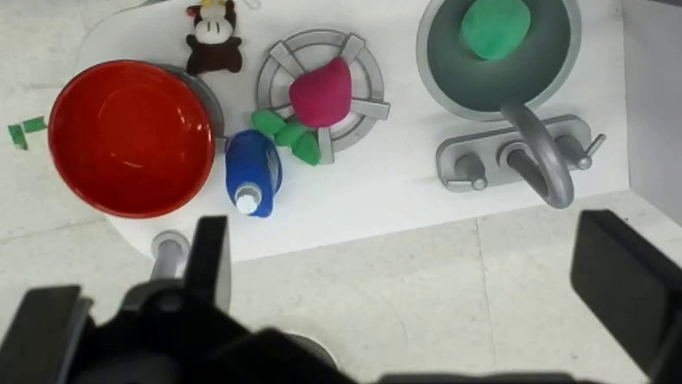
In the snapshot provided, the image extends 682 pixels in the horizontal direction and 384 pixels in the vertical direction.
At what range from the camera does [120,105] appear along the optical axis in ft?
2.061

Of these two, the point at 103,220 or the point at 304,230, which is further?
the point at 103,220

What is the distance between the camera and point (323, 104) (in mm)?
608

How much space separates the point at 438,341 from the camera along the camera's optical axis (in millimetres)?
1279

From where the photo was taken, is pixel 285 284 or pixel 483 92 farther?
pixel 285 284

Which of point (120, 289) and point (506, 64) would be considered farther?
point (120, 289)

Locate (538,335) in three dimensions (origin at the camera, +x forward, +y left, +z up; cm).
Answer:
(127.9, -38.1, -27.7)

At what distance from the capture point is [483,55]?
0.650 m

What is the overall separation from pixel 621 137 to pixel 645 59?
0.098 metres

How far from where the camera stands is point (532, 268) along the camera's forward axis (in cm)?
122.5

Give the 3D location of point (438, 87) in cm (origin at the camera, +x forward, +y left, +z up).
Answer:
(65.4, -9.8, 10.6)

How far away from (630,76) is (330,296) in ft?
2.415

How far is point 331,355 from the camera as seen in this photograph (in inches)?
50.54

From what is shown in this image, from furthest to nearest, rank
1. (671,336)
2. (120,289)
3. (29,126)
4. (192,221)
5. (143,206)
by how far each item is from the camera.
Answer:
(120,289) > (29,126) > (192,221) > (143,206) > (671,336)

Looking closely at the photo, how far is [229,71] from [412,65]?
18.9 centimetres

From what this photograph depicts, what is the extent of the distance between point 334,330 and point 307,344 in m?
0.060

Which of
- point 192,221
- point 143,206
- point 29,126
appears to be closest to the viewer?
point 143,206

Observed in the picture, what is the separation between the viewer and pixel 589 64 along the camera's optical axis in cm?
65.7

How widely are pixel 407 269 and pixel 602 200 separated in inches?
14.62

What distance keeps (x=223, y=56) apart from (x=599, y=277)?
0.513 metres

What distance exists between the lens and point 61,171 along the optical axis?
1.957 feet

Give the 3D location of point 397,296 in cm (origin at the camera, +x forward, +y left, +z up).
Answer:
(123.9, -10.6, -20.1)

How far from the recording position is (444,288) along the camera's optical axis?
4.050ft
